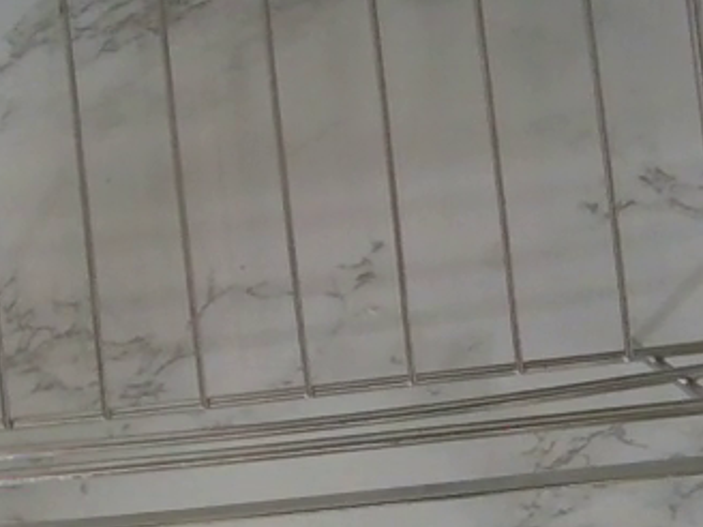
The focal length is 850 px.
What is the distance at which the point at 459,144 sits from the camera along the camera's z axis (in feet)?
0.868

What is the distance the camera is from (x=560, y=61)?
0.264 meters

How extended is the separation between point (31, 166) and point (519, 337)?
0.543ft

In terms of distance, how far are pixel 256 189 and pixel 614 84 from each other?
115 millimetres

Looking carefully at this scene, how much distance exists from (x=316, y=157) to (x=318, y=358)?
0.207 ft

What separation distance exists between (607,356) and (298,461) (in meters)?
0.100

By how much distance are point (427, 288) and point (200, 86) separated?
3.79 inches

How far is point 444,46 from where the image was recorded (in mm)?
268

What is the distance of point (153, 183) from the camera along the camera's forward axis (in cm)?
27.4

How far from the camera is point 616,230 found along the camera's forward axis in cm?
25.7

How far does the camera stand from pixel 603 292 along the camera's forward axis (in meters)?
0.256

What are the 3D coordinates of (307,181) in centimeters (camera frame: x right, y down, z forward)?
(-1.4, -2.5, 26.9)

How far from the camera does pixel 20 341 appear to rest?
0.897 ft

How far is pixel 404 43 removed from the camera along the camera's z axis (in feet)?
0.884

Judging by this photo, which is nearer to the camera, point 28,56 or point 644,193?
point 644,193

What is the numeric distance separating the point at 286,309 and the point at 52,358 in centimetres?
7.8

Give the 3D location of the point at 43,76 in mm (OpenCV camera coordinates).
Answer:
(-99, -60, 281)

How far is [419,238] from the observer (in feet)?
0.863

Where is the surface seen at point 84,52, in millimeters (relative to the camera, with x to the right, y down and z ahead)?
(-86, -67, 280)

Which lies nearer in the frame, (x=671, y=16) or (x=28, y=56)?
(x=671, y=16)
